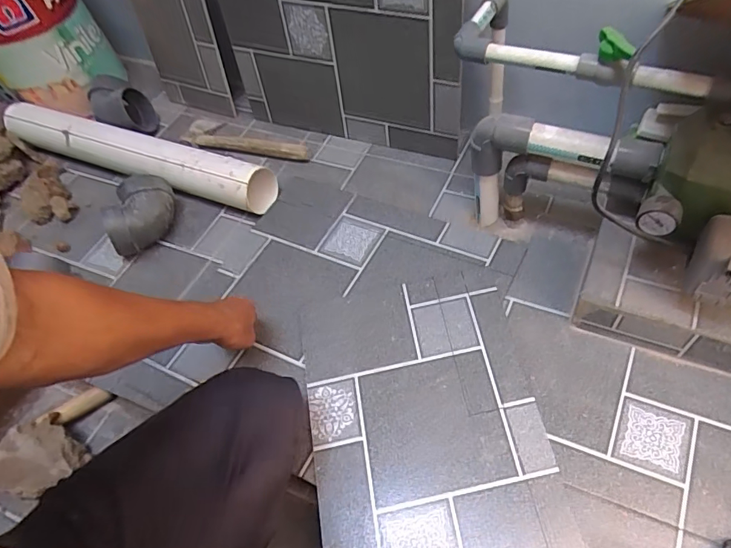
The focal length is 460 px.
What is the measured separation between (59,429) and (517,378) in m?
0.746

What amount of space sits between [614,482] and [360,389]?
14.68 inches

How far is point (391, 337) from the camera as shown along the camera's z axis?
72.6 centimetres

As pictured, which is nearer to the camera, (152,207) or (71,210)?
(152,207)

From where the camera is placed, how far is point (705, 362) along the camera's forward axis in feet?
1.956

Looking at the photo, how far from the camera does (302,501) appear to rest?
2.308ft

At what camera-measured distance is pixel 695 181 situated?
0.530 metres

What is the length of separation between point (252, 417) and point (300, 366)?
0.744 ft

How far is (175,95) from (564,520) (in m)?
1.239

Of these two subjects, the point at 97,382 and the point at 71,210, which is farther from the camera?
the point at 71,210

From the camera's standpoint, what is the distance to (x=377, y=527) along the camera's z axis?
56.3cm

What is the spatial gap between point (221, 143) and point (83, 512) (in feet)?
2.752

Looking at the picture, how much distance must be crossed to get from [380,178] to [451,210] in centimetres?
17.4

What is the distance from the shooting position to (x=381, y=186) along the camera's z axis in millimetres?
930

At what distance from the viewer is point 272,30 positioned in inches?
38.77

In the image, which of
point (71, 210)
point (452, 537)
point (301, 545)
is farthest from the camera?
point (71, 210)

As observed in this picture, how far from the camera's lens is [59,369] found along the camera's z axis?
0.451 meters

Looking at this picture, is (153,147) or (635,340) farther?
(153,147)

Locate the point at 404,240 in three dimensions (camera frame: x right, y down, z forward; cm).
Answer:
(7.5, -5.8, 84.1)

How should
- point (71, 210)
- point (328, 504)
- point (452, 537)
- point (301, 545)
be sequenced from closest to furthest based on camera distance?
point (452, 537) < point (328, 504) < point (301, 545) < point (71, 210)

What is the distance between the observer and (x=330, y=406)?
0.676 m

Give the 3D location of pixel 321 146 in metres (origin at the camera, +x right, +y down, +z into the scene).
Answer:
(-0.088, -0.274, 1.063)

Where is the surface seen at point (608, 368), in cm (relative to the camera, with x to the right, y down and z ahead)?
(36.3, 14.1, 63.5)
